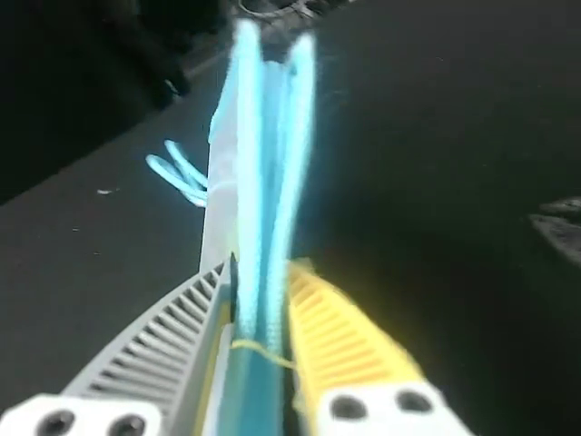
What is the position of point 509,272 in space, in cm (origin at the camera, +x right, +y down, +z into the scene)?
(13.1, 3.4, 23.8)

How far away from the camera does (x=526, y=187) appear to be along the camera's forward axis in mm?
259

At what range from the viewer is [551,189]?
0.254m

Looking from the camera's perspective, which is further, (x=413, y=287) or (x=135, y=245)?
(x=135, y=245)

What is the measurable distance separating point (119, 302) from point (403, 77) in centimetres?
28.4

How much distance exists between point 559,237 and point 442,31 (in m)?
0.200

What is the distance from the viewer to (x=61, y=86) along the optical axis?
0.575 m

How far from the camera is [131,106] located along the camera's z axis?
2.176ft

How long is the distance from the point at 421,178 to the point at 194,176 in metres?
0.185

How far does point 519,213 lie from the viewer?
252 mm

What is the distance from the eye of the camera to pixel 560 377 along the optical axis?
20.6 centimetres

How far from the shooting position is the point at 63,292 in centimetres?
33.5

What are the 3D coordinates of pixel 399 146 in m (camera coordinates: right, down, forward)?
(0.088, -0.048, 0.303)

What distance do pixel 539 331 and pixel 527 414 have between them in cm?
4.2

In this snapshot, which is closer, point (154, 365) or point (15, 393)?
point (154, 365)

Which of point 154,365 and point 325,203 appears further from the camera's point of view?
point 325,203

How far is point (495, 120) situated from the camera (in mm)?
290
